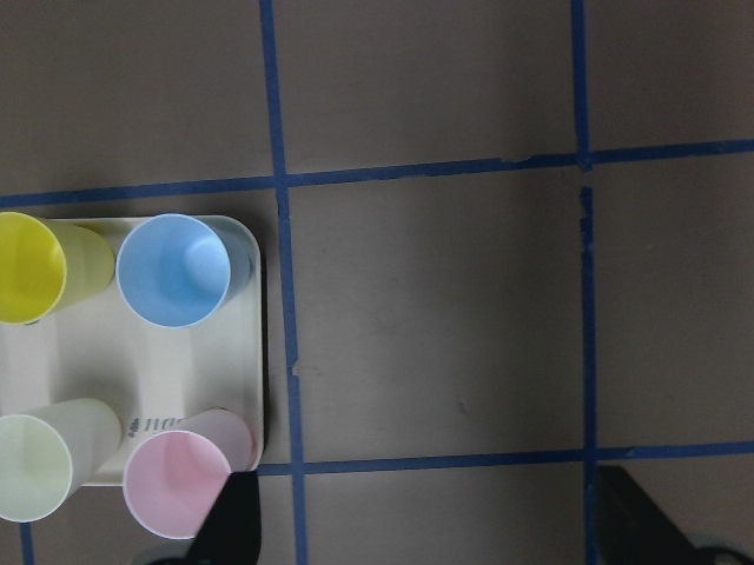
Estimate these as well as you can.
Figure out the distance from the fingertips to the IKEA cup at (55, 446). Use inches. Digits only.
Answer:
13
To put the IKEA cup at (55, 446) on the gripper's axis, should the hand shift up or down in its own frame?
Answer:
down
